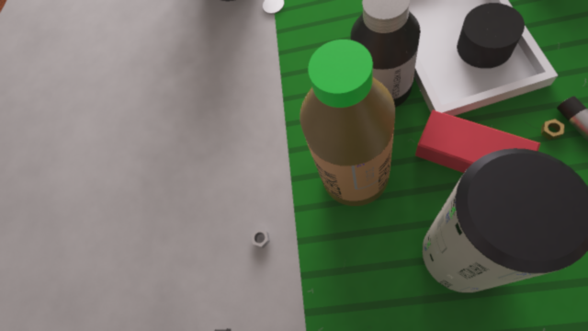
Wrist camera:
Would you say the bottle at 348,123 is behind pixel 140,147, depth-wise, from the camera's view?

Nope.

Seen from the camera, which is farther off, the can at 508,222 or the tray at 460,78?

tray

If I drew a straight line from the block at 463,142 to pixel 144,298, how long would it be? Give it in centimeters.

27.8

Depth estimate for the block at 463,142, please. Give it in centimeters.

28.3

What's the range from the camera to pixel 144,298? Give it in centimeters.

31.1

